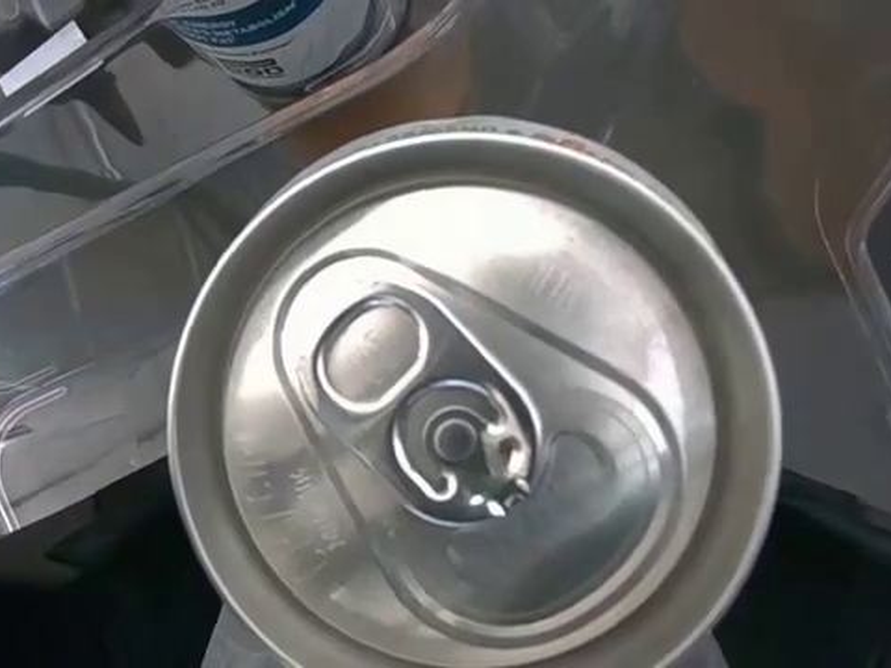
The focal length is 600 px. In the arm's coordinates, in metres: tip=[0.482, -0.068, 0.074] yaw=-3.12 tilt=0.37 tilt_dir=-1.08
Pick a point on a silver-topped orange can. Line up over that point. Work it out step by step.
Silver-topped orange can: pixel (472, 418)
Where the gripper would land: (456, 439)
Error right in the picture ≈ 0.005 m
Error up in the picture ≈ 0.011 m
Picture right, in the arm's axes = (cos(yaw), sin(yaw)) = (cos(-3.12), sin(-3.12)) = (-1.000, -0.022)
Picture up, in the arm's axes = (-sin(yaw), cos(yaw)) = (0.022, -1.000)
Move = error right × picture right + error up × picture up = 0.005 × (-1.000, -0.022) + 0.011 × (0.022, -1.000) = (-0.005, -0.011) m
New position = tip + move = (0.482, -0.068) + (-0.005, -0.011) = (0.477, -0.079) m
Distance to move = √((-0.005)² + (-0.011)²) = 0.012 m
Lined up already (within 0.02 m)? 0.012 < 0.02, so yes
